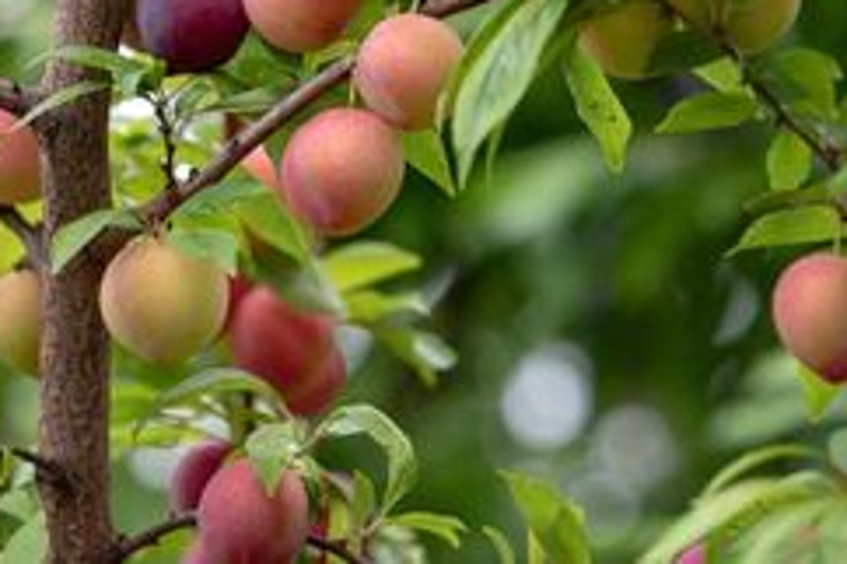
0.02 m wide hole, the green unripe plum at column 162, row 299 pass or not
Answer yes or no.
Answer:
No
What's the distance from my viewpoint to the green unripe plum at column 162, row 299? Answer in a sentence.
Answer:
The green unripe plum at column 162, row 299 sits about 1.52 m away.
